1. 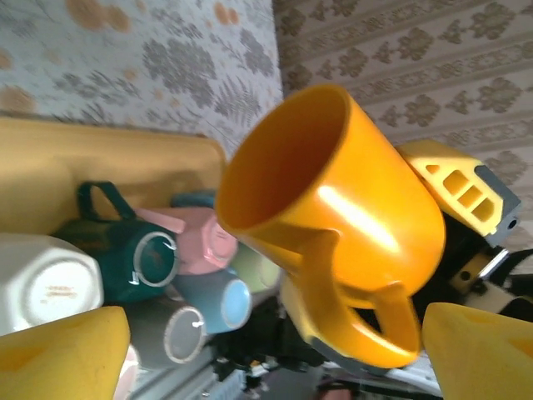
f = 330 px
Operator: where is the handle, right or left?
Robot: left
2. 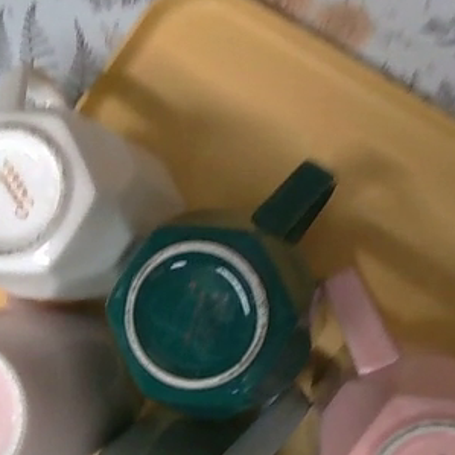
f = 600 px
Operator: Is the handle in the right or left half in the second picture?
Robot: right
